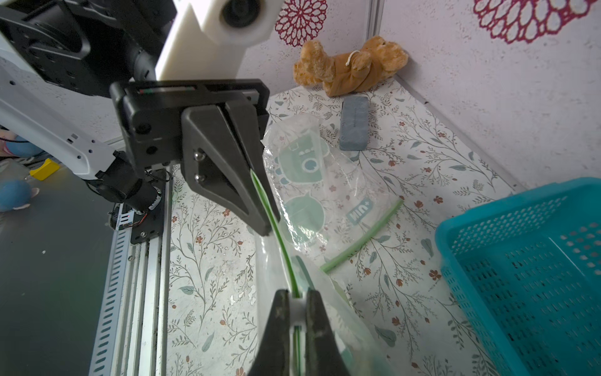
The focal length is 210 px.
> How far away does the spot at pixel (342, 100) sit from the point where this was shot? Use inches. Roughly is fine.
25
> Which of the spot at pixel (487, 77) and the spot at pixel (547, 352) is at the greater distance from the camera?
spot at pixel (487, 77)
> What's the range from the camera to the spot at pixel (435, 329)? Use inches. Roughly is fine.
13
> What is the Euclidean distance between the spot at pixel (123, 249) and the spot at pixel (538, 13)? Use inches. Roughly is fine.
35
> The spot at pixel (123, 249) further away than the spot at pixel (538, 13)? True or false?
true
